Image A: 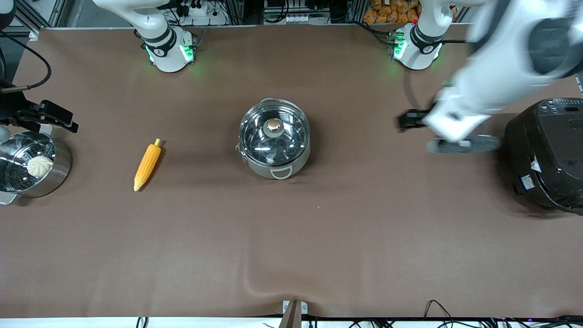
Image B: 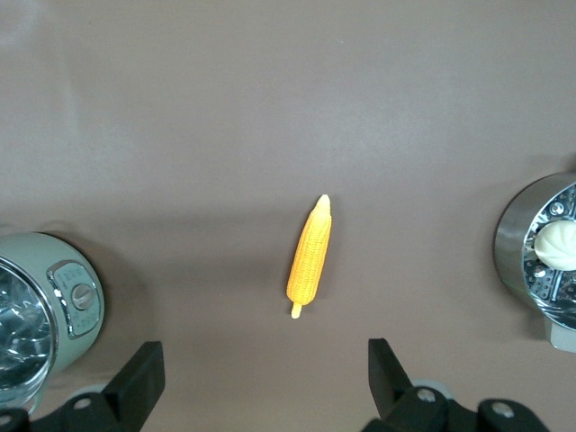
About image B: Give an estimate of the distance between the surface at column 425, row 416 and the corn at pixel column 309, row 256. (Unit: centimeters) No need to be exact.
46 cm.
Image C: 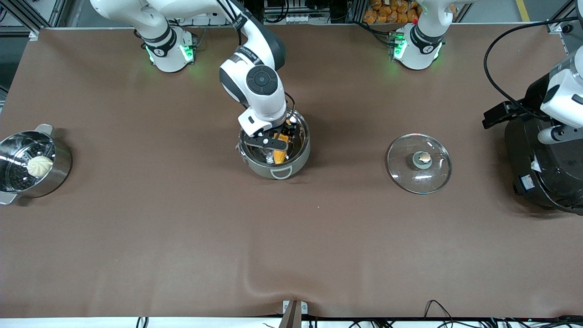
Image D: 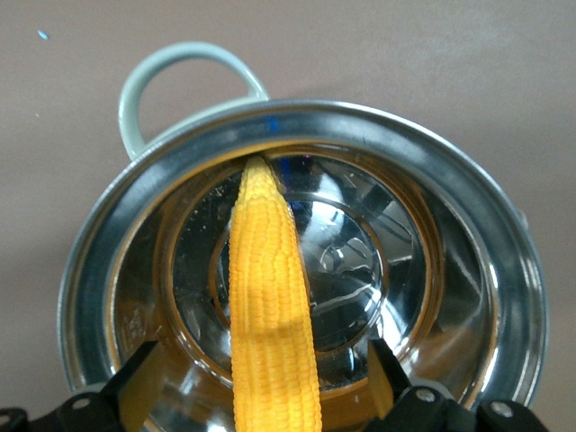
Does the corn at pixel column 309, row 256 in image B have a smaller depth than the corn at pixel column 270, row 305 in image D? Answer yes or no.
No.
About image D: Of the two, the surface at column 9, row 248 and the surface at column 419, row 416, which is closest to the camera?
The surface at column 419, row 416.
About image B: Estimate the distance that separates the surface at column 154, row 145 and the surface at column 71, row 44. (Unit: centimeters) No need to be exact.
21 cm.
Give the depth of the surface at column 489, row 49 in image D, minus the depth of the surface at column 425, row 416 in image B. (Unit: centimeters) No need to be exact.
17 cm.
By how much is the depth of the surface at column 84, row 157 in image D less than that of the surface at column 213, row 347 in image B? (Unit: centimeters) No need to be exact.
36 cm.
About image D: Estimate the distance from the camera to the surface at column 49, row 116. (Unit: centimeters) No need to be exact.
27 cm.
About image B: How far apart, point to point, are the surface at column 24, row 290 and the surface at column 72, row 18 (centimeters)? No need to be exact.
45 cm.
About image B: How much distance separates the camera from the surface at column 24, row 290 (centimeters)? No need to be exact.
56 cm.
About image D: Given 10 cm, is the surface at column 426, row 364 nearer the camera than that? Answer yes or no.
No.
